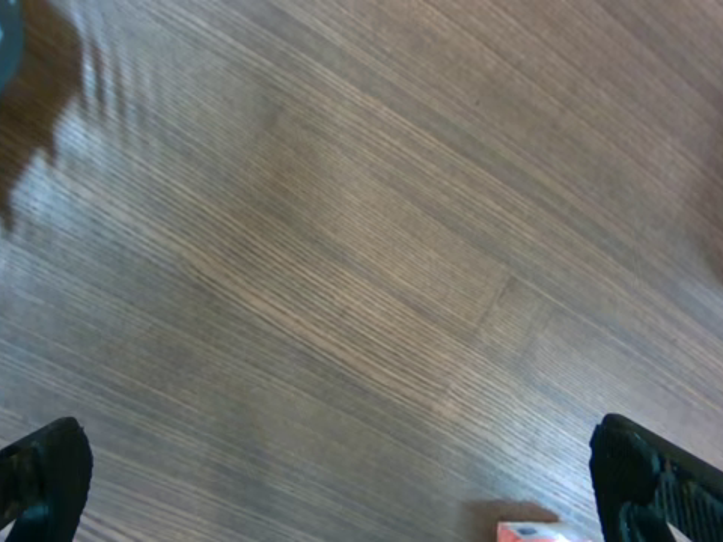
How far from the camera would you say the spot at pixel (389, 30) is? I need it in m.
0.279 m

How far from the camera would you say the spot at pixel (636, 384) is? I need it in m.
0.326 m

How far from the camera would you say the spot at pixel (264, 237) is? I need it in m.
0.256 m

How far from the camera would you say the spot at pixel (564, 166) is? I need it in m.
0.312 m

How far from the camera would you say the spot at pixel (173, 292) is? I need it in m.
0.242 m

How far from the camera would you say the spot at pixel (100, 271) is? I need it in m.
0.232 m

